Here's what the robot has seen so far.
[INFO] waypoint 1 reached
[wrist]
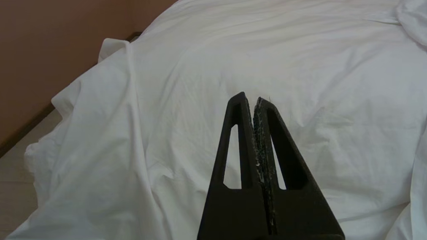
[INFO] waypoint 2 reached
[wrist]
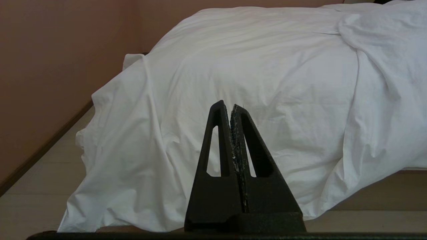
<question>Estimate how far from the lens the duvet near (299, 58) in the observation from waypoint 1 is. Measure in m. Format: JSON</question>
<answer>{"estimate_m": 0.496}</answer>
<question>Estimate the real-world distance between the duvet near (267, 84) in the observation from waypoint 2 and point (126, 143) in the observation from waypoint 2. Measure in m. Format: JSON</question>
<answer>{"estimate_m": 0.378}</answer>
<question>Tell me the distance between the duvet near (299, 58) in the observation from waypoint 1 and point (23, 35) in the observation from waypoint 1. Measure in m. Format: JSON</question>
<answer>{"estimate_m": 1.218}</answer>
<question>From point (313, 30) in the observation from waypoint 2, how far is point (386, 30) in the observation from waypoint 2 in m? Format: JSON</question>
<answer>{"estimate_m": 0.239}</answer>
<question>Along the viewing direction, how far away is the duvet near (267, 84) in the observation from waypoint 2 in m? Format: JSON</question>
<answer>{"estimate_m": 0.525}</answer>
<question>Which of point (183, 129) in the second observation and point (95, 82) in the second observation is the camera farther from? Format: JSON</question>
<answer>{"estimate": "point (95, 82) in the second observation"}</answer>
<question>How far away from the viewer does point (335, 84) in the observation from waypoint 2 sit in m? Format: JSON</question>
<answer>{"estimate_m": 0.518}</answer>
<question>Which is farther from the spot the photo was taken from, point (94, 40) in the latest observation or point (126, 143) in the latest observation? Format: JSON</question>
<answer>{"estimate": "point (94, 40) in the latest observation"}</answer>
